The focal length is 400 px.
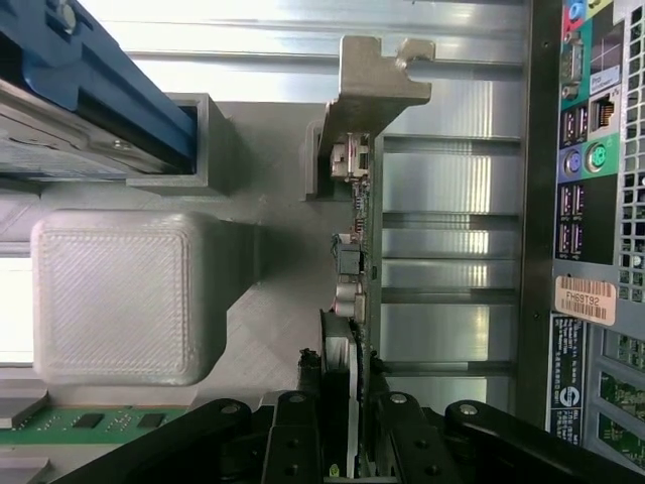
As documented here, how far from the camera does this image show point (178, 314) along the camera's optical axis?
0.202 ft

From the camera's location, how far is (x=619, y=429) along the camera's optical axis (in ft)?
0.590

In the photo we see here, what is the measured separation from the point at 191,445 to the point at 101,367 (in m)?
0.035

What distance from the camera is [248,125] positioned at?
199mm

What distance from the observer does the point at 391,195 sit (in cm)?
20.9

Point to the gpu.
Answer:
(374, 75)

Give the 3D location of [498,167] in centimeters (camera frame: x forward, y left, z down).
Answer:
(21.0, -9.4, -4.2)

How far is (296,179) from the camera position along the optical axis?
0.659ft

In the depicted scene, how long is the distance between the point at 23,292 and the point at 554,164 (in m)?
0.260

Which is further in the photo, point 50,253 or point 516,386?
point 516,386

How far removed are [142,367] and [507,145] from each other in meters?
0.208

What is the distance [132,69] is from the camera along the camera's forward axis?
0.351ft

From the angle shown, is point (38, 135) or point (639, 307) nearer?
point (38, 135)

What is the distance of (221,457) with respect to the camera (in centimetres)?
9.3

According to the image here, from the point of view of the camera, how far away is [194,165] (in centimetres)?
16.2

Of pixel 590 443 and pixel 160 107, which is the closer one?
pixel 160 107

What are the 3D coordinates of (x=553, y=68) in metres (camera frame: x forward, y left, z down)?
(0.189, -0.112, -0.086)

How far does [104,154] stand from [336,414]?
0.111 metres
